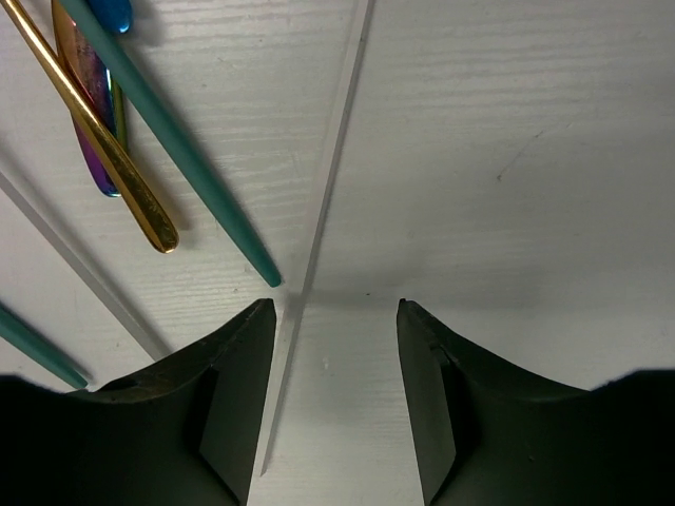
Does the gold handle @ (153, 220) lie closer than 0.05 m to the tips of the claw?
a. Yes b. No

b

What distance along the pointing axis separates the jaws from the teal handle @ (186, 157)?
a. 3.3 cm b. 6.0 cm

a

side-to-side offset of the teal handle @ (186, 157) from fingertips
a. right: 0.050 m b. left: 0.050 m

b

